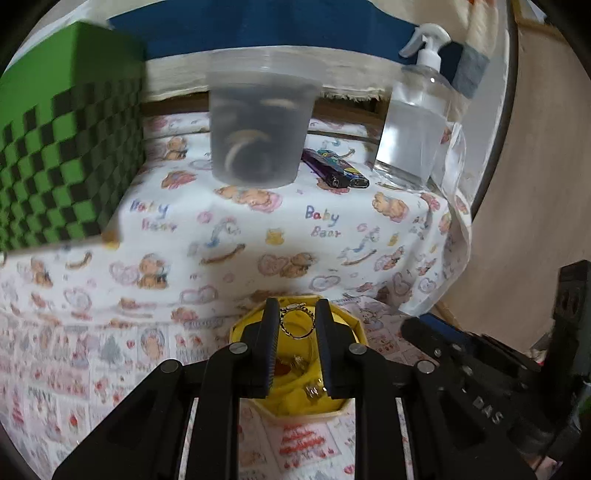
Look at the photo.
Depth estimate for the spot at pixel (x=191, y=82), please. Approx. 15.9 cm
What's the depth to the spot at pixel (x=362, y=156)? Approx. 27.2 cm
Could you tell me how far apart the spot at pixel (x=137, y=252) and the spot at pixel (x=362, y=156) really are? Approx. 27.6 cm
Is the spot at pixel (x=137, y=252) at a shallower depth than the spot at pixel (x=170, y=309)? Yes
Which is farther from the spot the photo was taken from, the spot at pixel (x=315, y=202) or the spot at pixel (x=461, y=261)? The spot at pixel (x=461, y=261)
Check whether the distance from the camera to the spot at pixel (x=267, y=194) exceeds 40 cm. No
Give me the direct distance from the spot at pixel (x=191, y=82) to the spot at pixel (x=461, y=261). Approx. 41.1 cm
